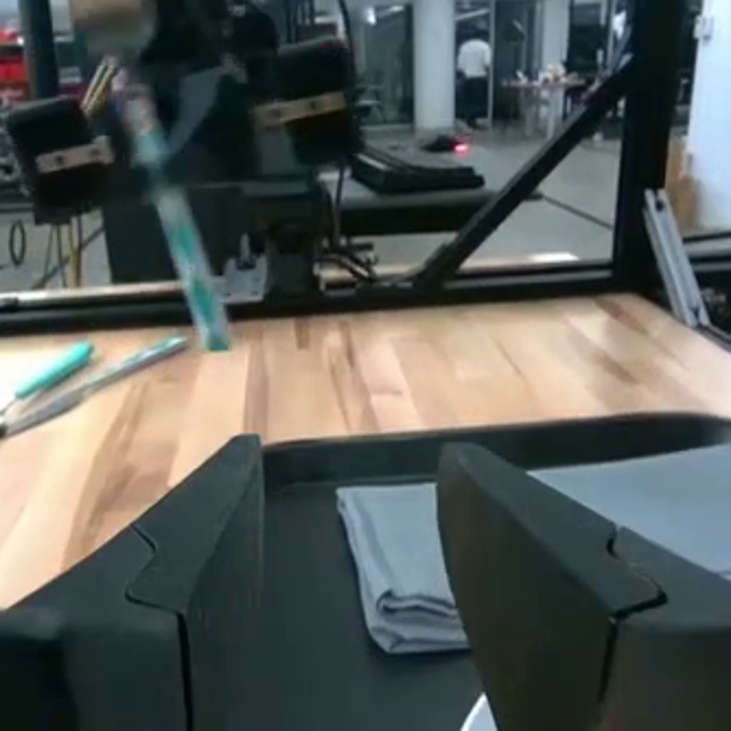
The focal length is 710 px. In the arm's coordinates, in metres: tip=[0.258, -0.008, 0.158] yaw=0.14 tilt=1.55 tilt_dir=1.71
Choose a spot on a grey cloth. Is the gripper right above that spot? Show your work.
Grey cloth: pixel (710, 500)
Going straight down, the gripper lands: below the image
Gap right in the image ≈ 0.201 m
Gap up in the image ≈ 0.222 m
Image right, in the arm's axes = (cos(yaw), sin(yaw)) = (cos(0.14), sin(0.14)) = (0.990, 0.140)
Image up, in the arm's axes = (-sin(yaw), cos(yaw)) = (-0.140, 0.990)
Move = gap right × image right + gap up × image up = 0.201 × (0.990, 0.140) + 0.222 × (-0.140, 0.990) = (0.168, 0.248) m
Goal = tip + move = (0.258, -0.008) + (0.168, 0.248) = (0.426, 0.240) m
Distance to move = √(0.168² + 0.248²) = 0.300 m
Lined up (within 0.02 m)? 0.300 ≥ 0.02, so no
